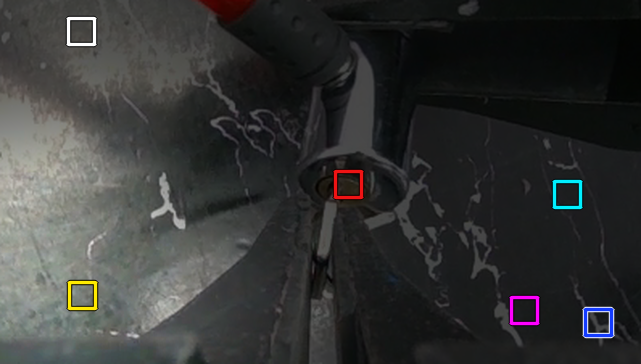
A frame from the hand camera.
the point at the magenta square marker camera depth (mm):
254
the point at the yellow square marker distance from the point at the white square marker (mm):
70
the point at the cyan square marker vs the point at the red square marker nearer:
point at the red square marker
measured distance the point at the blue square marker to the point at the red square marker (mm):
168
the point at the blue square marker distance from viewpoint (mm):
272
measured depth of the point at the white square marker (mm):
188
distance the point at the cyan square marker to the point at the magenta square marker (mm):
52
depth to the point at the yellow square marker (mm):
181
